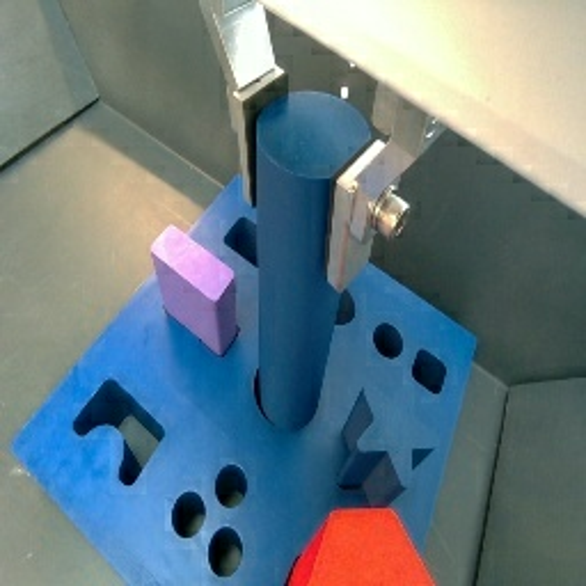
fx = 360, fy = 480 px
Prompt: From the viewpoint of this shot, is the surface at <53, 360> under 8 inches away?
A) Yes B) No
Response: B

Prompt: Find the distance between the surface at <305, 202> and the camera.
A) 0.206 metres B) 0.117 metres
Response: B

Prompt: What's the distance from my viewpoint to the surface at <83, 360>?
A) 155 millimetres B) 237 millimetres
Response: B

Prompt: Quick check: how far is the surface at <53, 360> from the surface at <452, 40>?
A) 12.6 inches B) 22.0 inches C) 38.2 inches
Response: A

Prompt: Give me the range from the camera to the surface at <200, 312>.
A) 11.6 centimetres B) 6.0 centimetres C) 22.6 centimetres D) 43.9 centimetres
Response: C

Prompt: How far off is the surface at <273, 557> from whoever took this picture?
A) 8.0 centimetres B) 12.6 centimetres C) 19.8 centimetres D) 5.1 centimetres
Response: C

